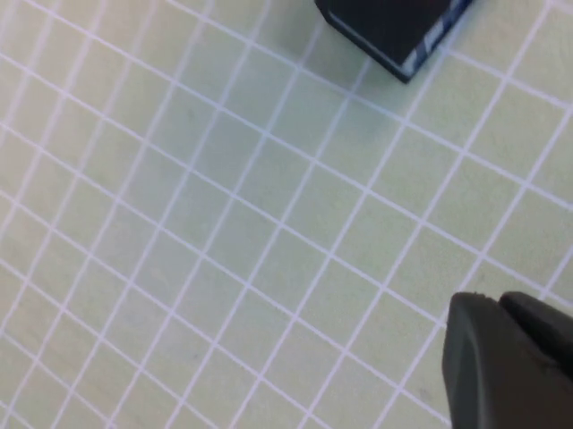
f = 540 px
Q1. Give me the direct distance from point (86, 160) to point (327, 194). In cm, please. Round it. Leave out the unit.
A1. 19

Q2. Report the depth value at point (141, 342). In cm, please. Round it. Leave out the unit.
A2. 40

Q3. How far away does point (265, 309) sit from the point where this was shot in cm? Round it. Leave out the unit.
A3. 37

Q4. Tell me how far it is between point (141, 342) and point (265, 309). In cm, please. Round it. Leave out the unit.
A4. 10

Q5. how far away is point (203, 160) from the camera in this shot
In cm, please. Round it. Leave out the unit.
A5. 38

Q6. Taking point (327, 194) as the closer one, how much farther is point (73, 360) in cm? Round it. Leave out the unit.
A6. 6

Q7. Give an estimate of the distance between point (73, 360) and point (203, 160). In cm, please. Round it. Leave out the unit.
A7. 19

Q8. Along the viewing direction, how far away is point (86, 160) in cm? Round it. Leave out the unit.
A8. 41

